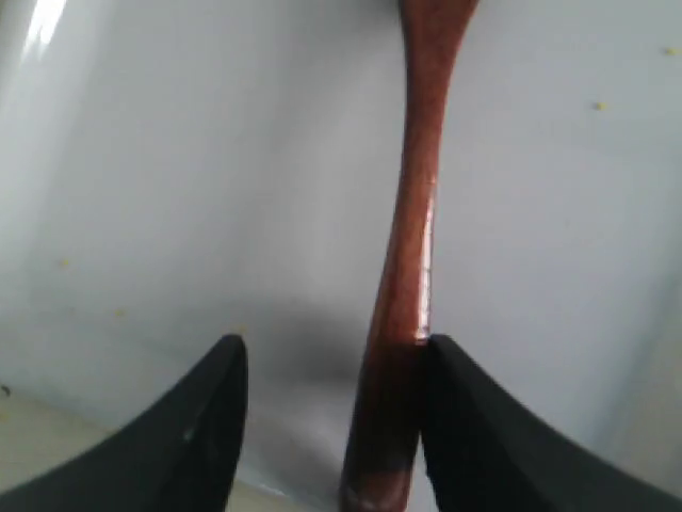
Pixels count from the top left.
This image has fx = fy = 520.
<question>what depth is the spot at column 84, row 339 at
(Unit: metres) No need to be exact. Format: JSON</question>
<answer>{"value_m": 0.14}</answer>
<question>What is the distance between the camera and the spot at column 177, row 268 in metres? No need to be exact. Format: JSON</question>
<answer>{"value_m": 0.14}</answer>
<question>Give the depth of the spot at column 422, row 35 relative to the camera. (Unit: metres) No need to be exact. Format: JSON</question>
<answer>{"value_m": 0.12}</answer>
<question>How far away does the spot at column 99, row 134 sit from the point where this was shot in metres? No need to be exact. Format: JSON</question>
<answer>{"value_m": 0.14}</answer>
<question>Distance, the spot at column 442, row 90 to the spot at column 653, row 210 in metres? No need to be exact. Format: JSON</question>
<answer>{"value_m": 0.06}</answer>
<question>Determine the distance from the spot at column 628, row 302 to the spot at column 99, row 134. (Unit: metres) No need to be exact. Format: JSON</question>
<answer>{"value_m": 0.14}</answer>
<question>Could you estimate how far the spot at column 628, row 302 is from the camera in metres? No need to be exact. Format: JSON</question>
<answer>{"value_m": 0.13}</answer>
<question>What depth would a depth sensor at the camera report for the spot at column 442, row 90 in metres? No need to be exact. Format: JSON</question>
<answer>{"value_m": 0.12}</answer>
